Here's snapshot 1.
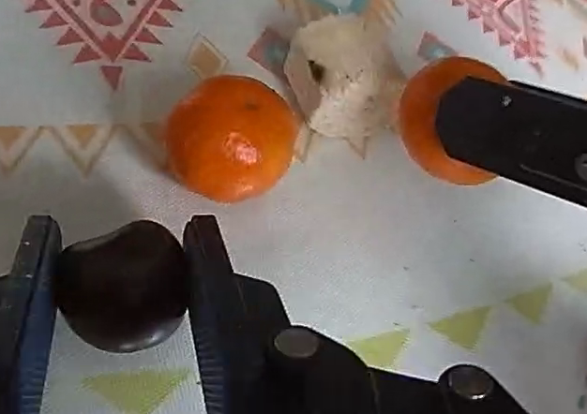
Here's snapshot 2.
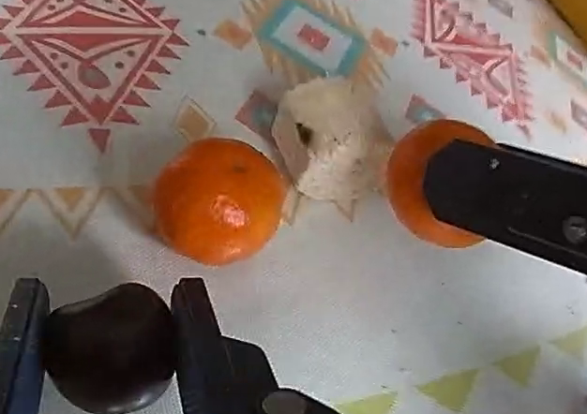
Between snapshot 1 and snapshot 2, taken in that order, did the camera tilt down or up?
up
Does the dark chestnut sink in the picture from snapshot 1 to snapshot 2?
yes
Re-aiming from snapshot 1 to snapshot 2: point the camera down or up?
up
